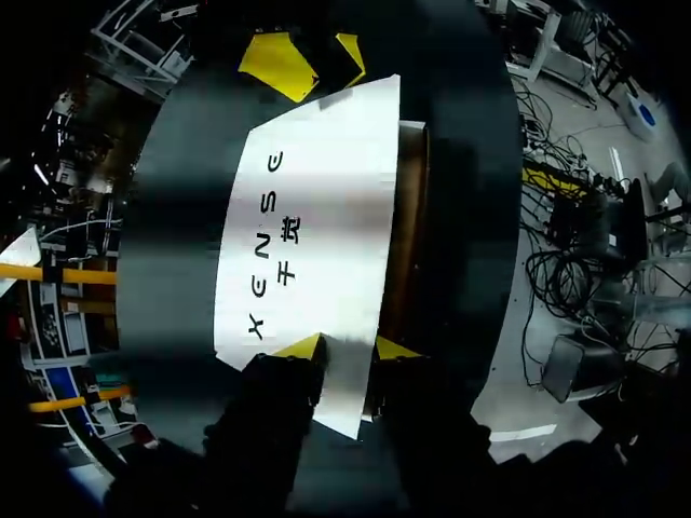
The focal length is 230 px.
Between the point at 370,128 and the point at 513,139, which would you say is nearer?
the point at 370,128

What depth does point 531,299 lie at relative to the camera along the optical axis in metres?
0.638

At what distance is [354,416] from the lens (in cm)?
9.8

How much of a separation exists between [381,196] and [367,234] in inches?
0.72

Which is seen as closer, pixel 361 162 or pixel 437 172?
pixel 361 162

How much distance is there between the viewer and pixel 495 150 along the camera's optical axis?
0.470 ft

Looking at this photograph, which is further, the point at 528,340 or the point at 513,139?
the point at 528,340

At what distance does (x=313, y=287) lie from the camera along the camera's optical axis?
11.6 centimetres

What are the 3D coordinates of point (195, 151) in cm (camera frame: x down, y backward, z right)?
(-14.2, -24.4, -21.1)

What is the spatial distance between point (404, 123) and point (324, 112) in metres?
0.051

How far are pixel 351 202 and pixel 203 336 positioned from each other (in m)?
0.230

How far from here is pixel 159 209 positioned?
261mm

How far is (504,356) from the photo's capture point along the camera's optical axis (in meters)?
0.658

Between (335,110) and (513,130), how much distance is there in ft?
0.510

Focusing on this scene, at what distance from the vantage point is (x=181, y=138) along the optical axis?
10.44 inches

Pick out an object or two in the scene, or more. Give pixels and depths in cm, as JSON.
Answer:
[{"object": "printed lid", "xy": [313, 204], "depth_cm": 12.0}]

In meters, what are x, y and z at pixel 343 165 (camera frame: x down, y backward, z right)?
(-0.045, -0.111, -0.002)

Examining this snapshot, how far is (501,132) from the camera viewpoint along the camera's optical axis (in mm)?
142
